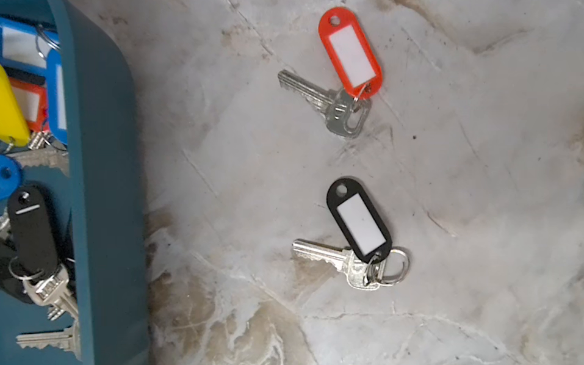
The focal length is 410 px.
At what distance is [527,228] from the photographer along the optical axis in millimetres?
206

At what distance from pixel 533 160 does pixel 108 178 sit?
0.701 ft

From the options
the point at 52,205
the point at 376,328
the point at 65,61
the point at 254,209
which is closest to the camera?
the point at 65,61

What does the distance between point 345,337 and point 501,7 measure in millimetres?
192

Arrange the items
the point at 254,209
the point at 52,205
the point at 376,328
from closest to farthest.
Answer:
the point at 376,328 → the point at 254,209 → the point at 52,205

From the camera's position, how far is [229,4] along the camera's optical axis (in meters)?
0.253

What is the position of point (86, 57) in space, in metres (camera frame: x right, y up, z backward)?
(-0.082, 0.046, -0.203)

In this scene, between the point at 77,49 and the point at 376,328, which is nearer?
the point at 77,49

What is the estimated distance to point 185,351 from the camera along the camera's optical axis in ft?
0.800

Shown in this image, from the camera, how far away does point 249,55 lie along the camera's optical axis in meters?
0.248

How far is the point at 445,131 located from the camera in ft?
0.725

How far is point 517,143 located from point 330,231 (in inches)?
4.49

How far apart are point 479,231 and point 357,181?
2.88 inches

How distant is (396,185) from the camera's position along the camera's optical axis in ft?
0.737

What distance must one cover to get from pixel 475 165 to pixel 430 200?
3.1 centimetres

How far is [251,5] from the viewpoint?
0.820 feet

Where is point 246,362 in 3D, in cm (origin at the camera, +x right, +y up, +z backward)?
(-2.5, -9.6, -23.6)

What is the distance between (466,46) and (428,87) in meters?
0.030

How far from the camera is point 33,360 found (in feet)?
0.851

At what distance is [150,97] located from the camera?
0.258 meters

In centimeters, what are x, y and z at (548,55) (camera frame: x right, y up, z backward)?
(14.1, 6.6, -21.2)

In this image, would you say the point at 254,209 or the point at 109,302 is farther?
the point at 254,209

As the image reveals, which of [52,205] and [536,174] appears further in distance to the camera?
[52,205]
